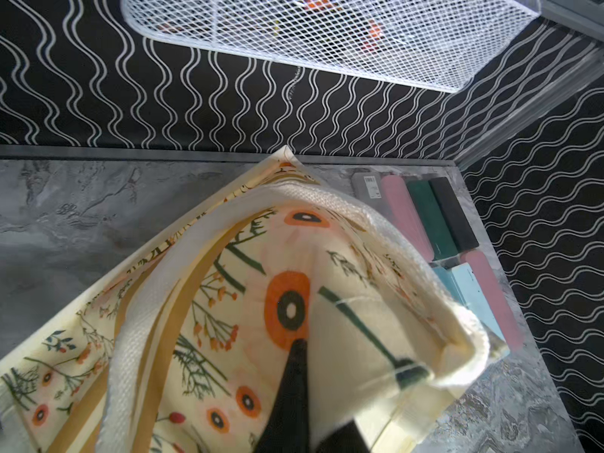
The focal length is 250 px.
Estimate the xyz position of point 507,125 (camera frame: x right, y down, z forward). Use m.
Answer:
(0.574, -0.263, 0.664)

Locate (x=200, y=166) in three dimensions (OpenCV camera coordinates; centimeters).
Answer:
(-20.0, -11.3, 51.1)

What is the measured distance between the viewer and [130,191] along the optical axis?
0.455 metres

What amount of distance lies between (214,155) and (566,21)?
66.6 centimetres

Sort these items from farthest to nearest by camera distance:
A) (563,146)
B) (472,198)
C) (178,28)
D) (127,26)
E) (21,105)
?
1. (472,198)
2. (563,146)
3. (21,105)
4. (127,26)
5. (178,28)

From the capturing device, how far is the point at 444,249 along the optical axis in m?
0.606

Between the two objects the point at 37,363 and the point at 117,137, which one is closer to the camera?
the point at 37,363

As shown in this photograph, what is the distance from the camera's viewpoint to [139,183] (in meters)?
0.463

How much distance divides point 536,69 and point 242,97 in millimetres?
638

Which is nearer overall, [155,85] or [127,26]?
[127,26]

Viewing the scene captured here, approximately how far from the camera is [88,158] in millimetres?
462

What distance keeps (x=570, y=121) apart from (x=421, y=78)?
55.3cm

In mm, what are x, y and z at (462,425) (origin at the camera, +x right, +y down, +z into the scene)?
(307, 355, 483)

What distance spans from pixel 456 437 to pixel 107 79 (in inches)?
32.06

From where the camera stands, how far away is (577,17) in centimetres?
38.4

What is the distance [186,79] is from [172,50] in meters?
0.046

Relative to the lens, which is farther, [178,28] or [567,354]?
[567,354]

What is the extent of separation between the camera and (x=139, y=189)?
460 millimetres

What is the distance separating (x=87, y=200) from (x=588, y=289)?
3.364 ft

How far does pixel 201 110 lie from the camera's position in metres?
0.459

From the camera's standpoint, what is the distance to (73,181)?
0.434 m

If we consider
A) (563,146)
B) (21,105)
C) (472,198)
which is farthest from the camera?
(472,198)

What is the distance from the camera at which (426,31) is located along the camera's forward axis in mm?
246
